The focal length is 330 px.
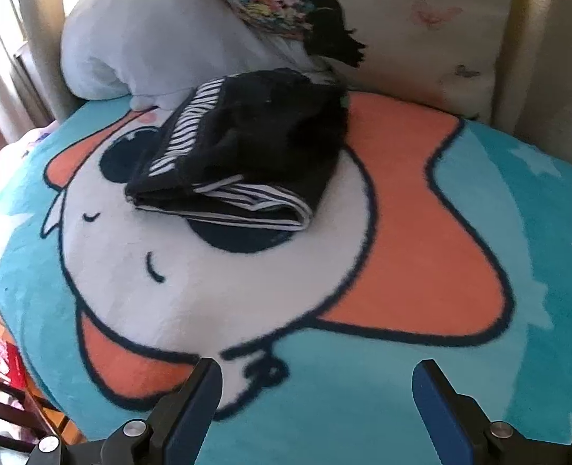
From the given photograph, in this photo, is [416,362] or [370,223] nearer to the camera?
[416,362]

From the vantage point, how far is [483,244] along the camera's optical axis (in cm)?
20.0

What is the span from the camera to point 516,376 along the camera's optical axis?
141mm

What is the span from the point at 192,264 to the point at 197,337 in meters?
0.055

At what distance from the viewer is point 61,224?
10.90 inches

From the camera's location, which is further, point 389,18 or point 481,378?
point 389,18

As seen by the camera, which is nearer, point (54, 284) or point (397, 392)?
point (397, 392)

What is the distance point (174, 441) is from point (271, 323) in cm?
12.1

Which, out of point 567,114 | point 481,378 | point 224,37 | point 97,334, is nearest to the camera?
point 481,378

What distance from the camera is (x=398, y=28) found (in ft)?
0.733

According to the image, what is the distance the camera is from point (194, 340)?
184 mm

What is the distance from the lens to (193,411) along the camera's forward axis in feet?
0.264

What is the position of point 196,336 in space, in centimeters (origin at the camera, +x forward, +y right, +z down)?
(18.5, -5.6, 6.1)

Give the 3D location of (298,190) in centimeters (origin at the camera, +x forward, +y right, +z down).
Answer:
(21.8, 0.8, -2.9)

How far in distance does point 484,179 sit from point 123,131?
15.81 inches

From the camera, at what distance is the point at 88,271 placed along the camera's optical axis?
0.233 m

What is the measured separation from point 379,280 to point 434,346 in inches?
2.11

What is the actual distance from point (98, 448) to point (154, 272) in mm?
165

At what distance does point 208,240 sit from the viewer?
0.230 metres

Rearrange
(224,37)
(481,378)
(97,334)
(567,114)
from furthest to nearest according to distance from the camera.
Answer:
(224,37)
(567,114)
(97,334)
(481,378)

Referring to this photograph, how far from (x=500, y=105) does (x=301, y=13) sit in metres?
0.224

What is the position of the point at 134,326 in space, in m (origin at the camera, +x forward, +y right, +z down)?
(0.196, -0.104, 0.060)

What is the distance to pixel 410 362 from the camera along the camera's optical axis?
160 millimetres
